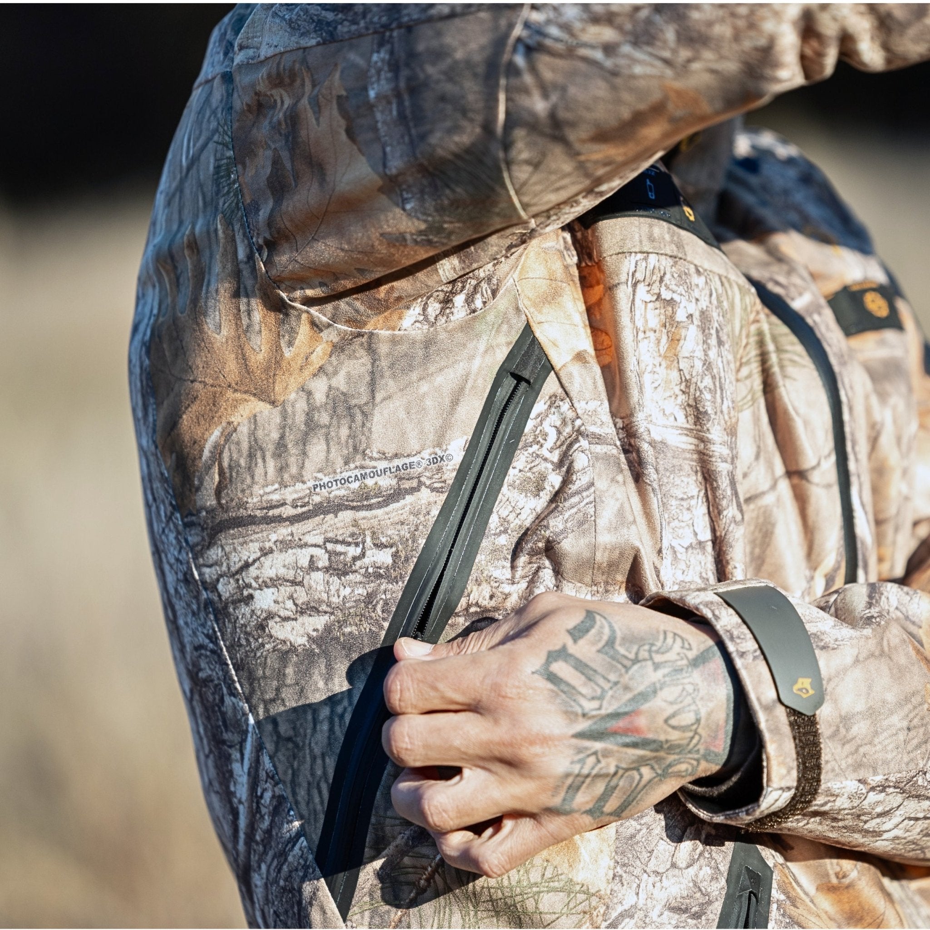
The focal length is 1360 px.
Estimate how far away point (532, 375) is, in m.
0.446
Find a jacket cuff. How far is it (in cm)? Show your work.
Position in the image: (760, 709)
Opposite edges: (711, 586), (771, 824)
Apparent size = √((771 - 711)² + (824 - 586)²) = 245 px
True size ≈ 7.5 cm
Depth = focal length × true size / apparent size = 1360 × 7.5 / 245 = 41.6 cm
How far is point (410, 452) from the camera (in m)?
0.439
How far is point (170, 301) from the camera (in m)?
0.463
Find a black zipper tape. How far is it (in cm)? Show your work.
Position in the image: (428, 608)
Opposite edges: (330, 892), (530, 329)
Apparent size = √((530 - 330)² + (892 - 329)²) = 597 px
True size ≈ 19.3 cm
Depth = focal length × true size / apparent size = 1360 × 19.3 / 597 = 44.0 cm
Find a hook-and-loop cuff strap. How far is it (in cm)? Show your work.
Position in the image: (789, 684)
Opposite edges: (768, 585), (807, 806)
Apparent size = √((807 - 768)² + (806 - 585)²) = 224 px
True size ≈ 6.9 cm
Depth = focal length × true size / apparent size = 1360 × 6.9 / 224 = 41.9 cm
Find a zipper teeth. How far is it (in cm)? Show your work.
Position in the image: (465, 513)
Opposite edges: (417, 636), (517, 379)
Apparent size = √((517 - 417)² + (636 - 379)²) = 276 px
True size ≈ 8.9 cm
Depth = focal length × true size / apparent size = 1360 × 8.9 / 276 = 43.9 cm
